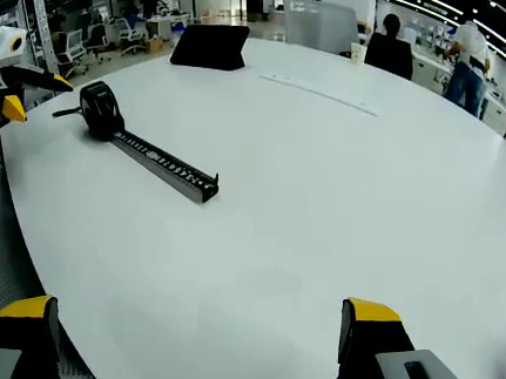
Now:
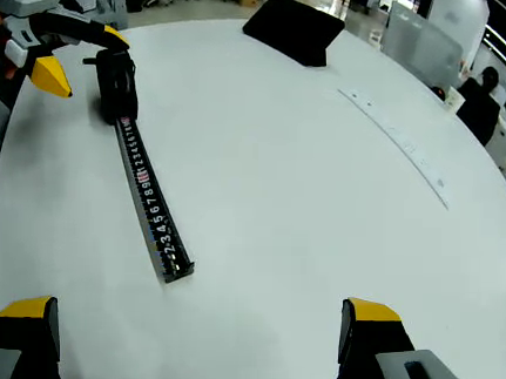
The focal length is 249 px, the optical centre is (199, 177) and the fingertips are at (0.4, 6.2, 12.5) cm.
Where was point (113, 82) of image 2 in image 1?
[96, 112]
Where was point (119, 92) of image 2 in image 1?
[103, 117]
